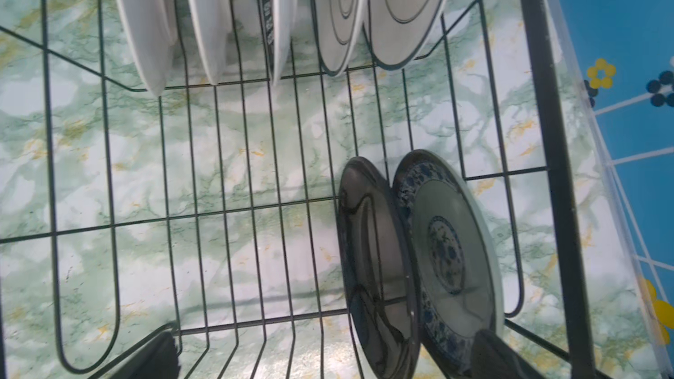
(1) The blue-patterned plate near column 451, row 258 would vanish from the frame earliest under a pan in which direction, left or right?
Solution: left
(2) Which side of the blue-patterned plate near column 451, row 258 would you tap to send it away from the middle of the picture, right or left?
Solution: left
